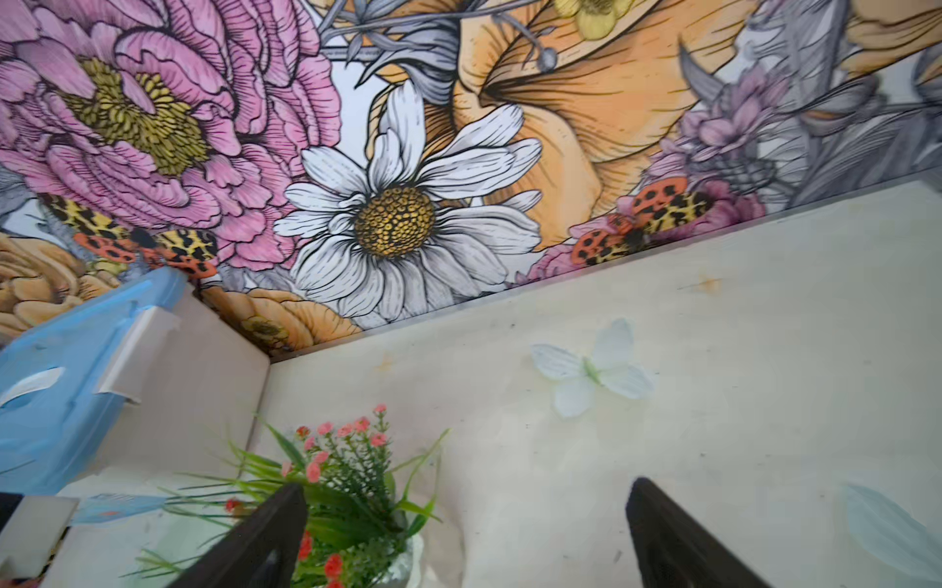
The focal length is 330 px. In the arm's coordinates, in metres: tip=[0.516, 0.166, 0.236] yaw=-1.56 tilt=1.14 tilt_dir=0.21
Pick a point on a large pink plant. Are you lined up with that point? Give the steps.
Large pink plant: pixel (165, 103)
Going straight down, the gripper lands at: (575, 544)
Offset right in the picture ≈ -0.231 m
Offset up in the picture ≈ 0.265 m
Picture right, in the arm's axes = (cos(yaw), sin(yaw)) = (cos(-1.56), sin(-1.56)) = (0.011, -1.000)
Picture up, in the arm's axes = (-sin(yaw), cos(yaw)) = (1.000, 0.011)
Move = offset right × picture right + offset up × picture up = -0.231 × (0.011, -1.000) + 0.265 × (1.000, 0.011) = (0.262, 0.234) m
New position = tip + move = (0.516, 0.166) + (0.262, 0.234) = (0.778, 0.400) m
Distance to move = √(0.262² + 0.234²) = 0.351 m
Lined up (within 0.02 m)? 0.351 ≥ 0.02, so no
